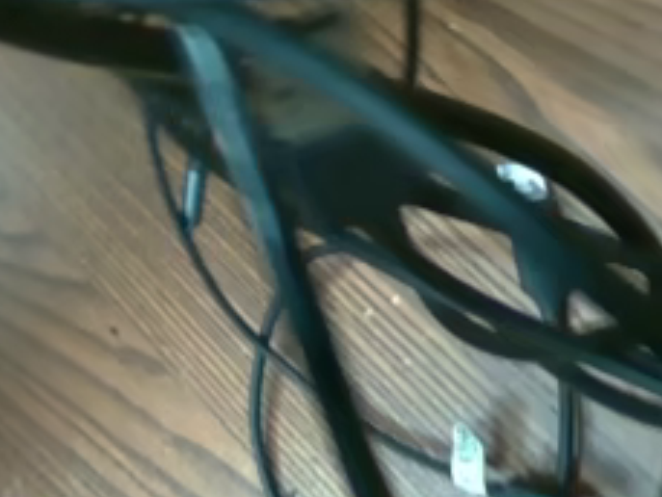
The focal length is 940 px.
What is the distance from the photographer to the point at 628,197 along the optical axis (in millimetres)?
264

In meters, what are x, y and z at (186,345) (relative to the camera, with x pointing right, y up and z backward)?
(-0.053, -0.035, -0.346)

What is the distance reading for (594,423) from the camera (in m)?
0.27

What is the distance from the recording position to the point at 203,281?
342 millimetres

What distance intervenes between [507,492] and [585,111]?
0.377 ft

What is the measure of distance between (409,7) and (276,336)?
4.71 inches

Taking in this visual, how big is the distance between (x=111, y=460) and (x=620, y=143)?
0.22 metres

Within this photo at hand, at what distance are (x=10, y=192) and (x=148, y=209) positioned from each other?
7.8 centimetres

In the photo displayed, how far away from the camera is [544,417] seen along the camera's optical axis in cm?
27.6

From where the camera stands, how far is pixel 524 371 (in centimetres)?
28.0

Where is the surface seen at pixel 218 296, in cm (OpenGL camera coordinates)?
(-4.0, -1.7, -33.9)

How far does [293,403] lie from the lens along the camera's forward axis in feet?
1.05

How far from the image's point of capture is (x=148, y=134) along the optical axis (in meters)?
0.36

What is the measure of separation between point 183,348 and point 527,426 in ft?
0.43

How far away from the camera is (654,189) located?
0.26 metres

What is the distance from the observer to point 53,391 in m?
0.38

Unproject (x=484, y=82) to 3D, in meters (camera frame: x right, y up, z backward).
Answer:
(0.047, 0.051, -0.287)
